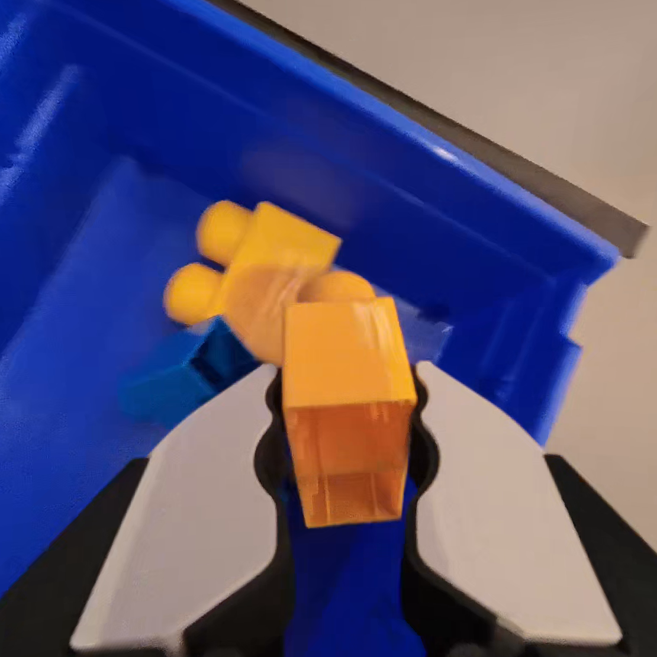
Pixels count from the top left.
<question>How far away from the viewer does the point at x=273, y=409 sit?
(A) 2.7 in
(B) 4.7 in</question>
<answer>B</answer>
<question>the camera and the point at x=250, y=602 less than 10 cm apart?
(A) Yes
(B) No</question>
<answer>A</answer>
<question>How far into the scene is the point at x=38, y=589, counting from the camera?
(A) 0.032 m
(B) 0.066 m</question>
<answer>B</answer>
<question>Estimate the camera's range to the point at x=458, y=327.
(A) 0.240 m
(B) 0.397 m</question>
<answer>A</answer>
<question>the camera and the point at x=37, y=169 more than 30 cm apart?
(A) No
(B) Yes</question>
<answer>A</answer>
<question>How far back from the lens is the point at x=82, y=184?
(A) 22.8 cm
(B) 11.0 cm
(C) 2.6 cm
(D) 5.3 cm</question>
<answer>A</answer>
